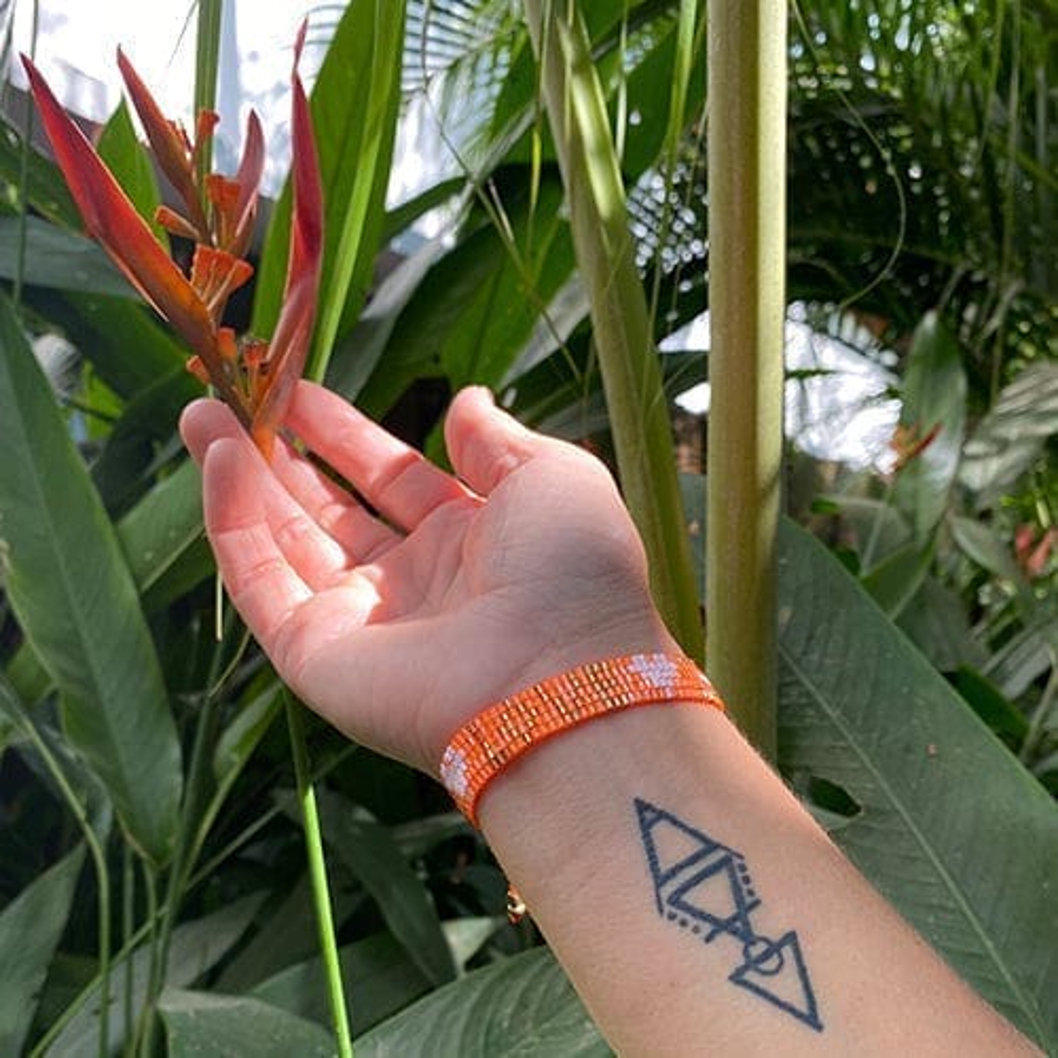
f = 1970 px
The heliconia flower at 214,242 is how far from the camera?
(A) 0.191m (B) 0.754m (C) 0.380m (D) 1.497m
(C)
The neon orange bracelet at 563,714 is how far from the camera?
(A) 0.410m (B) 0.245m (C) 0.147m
(A)
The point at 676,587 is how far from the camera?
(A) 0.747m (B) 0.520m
(B)
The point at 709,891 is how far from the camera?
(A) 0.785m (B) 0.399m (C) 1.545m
(B)
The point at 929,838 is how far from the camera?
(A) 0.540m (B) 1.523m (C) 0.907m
(A)
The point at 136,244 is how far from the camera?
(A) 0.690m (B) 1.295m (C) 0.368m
(C)
